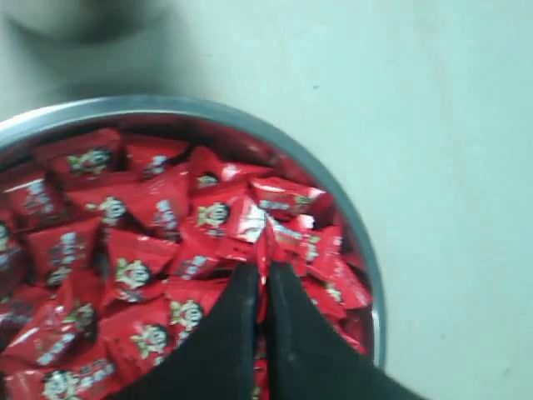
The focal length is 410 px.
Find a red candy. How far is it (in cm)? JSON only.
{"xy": [151, 153], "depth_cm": 17.6}
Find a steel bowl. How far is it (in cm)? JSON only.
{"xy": [239, 135], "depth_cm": 18.2}
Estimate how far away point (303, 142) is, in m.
0.234
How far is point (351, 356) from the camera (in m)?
0.072
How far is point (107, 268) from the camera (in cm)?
17.5
